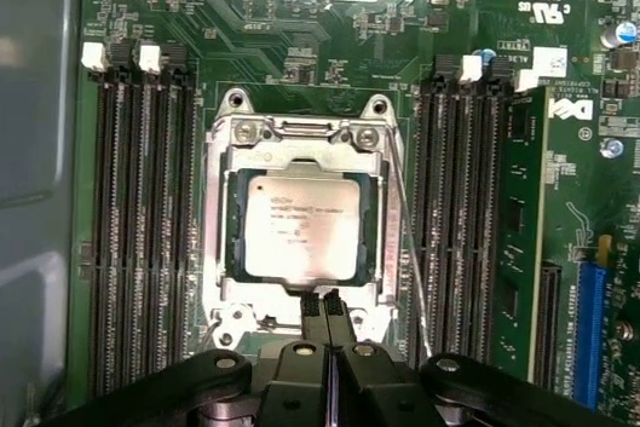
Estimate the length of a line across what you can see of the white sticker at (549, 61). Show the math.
Real span ≈ 1.3 cm
Edges: (534, 61), (566, 61)
Apparent span = 566 - 534 = 32 px
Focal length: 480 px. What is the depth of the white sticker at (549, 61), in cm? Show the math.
Depth = focal length · real span / apparent span = 480 · 1.3 / 32 = 19.5 cm
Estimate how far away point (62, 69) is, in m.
0.181
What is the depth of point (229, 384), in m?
0.100
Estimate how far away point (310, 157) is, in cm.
18.3
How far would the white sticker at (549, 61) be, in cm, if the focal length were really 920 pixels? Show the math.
Depth = focal length · real span / apparent span = 920 · 1.3 / 32 = 37.4 cm
